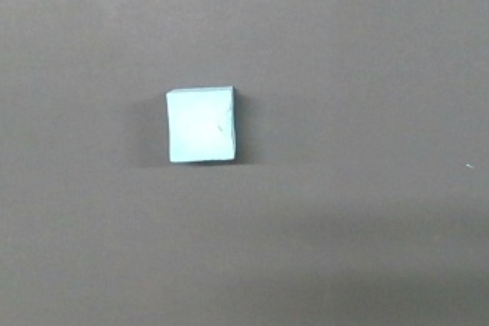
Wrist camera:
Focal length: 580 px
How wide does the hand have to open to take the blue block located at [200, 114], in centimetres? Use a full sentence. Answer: The real width of the blue block located at [200, 114] is roughly 5.7 centimetres.
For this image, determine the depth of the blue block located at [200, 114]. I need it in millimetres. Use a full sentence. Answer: The blue block located at [200, 114] sits 509 millimetres from the camera.
